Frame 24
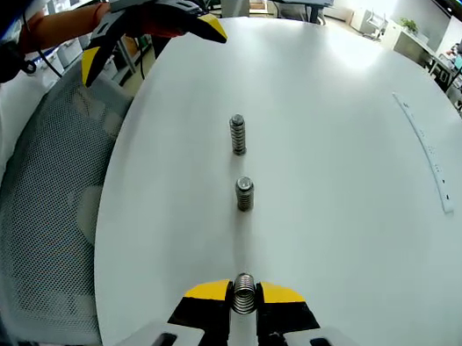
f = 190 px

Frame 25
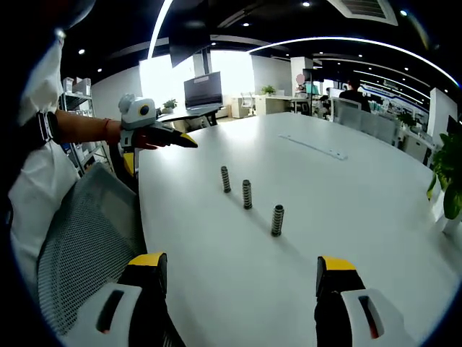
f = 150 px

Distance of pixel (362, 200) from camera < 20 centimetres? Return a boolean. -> false
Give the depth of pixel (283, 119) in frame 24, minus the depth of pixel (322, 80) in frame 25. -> -231.0 centimetres
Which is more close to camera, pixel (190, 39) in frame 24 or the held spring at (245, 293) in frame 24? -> the held spring at (245, 293) in frame 24
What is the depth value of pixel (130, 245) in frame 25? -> approx. 22.7 centimetres
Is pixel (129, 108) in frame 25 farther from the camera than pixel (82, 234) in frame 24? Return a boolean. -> true
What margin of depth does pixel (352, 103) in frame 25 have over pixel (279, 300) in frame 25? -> approx. 107.6 centimetres
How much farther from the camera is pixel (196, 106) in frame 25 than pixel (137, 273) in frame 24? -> 80.7 centimetres
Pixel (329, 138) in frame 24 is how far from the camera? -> approx. 23.2 centimetres
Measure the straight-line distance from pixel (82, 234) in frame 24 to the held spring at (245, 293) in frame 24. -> approx. 25.3 centimetres
